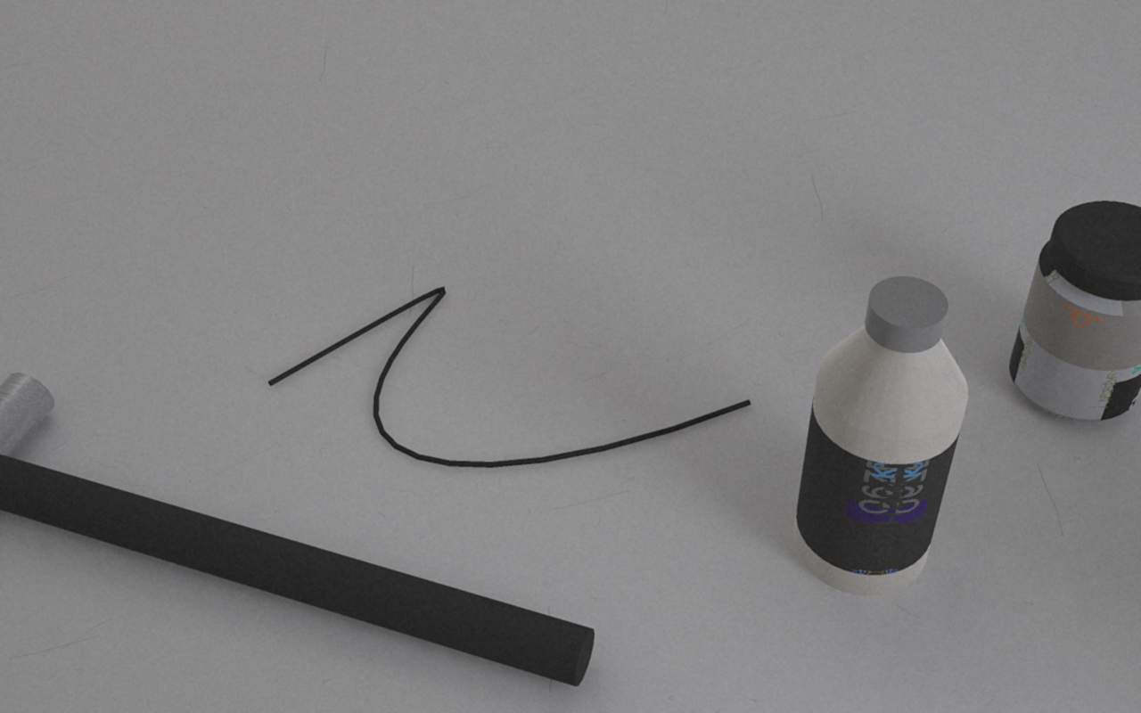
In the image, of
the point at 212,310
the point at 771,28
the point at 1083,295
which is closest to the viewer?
the point at 1083,295

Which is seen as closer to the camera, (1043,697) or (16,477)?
(1043,697)

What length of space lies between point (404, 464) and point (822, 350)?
226 mm

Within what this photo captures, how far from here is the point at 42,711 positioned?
0.57m

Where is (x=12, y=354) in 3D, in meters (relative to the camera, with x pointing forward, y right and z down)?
(0.731, -0.298, -0.001)

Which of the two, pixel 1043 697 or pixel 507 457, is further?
pixel 507 457

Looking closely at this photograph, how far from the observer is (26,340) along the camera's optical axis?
73.9 centimetres

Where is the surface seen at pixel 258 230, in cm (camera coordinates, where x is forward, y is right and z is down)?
(80.3, -18.2, -7.4)

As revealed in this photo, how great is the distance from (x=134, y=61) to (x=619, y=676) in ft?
1.92

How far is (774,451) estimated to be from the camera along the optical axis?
670mm

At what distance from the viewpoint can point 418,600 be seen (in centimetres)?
58.1

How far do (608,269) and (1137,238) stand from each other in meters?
0.28

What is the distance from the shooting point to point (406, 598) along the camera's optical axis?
1.910ft

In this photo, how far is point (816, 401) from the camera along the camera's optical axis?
1.840ft

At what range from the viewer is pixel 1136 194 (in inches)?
31.88

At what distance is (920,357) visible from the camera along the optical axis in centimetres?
53.0

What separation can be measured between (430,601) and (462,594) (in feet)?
0.05

